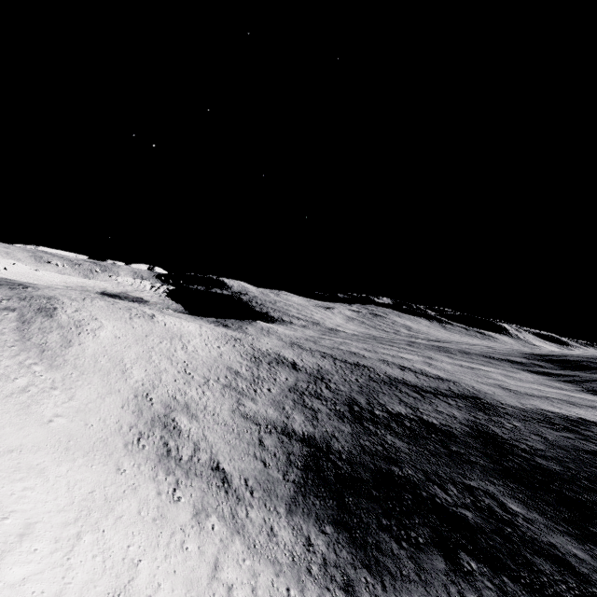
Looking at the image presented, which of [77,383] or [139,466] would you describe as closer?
[139,466]

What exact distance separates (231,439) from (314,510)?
13.9 metres

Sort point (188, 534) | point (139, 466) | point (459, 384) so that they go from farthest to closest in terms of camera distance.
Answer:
1. point (459, 384)
2. point (139, 466)
3. point (188, 534)

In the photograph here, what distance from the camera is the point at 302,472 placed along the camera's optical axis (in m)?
38.2

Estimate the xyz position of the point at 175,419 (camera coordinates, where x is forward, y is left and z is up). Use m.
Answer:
(40.16, 16.50, -16.25)

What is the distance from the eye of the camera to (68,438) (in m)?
29.4

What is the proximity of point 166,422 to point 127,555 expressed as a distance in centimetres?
1911

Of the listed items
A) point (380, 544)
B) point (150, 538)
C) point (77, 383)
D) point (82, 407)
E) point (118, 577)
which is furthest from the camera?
point (77, 383)

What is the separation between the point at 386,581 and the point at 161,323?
59913 mm

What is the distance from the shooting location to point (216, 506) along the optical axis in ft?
98.6

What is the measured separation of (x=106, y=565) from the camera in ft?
62.8

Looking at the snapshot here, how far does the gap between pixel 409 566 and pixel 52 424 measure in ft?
119

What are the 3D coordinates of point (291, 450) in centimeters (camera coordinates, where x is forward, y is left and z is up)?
(4181, 98, -2123)

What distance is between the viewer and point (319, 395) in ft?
196

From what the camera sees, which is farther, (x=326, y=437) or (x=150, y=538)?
(x=326, y=437)

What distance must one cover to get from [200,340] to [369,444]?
43.8m

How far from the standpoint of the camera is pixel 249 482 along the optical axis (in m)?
34.6

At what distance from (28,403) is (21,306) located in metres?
24.3

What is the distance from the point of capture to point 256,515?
30.4 metres

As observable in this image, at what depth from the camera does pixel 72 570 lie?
17.7 meters

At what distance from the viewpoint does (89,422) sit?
33031 millimetres

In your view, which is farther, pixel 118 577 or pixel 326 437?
pixel 326 437

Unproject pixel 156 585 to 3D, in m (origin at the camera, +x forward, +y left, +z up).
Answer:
(19.34, 9.22, -18.59)
